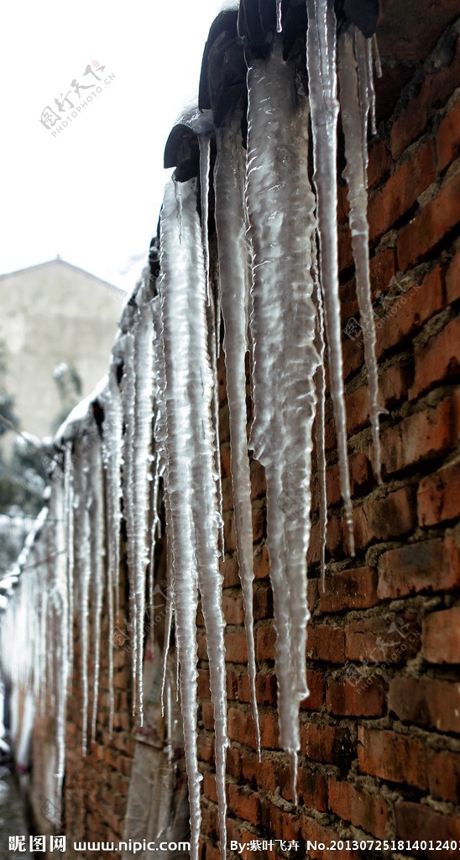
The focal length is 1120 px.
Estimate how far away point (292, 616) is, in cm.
114.5
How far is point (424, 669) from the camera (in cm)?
111.1
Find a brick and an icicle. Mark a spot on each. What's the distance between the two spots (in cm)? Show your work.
Brick: pixel (400, 191), depth: about 123.3 cm
Icicle: pixel (282, 359), depth: about 118.4 cm
Gap in the image plane: about 23.0 cm
Depth gap = 123.3 - 118.4 = 4.9 cm
Straight-line distance = sqrt(gap in the image plane^2 + depth gap^2) = sqrt(23.0^2 + 4.9^2) = 23.5 cm
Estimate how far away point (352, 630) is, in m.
1.25
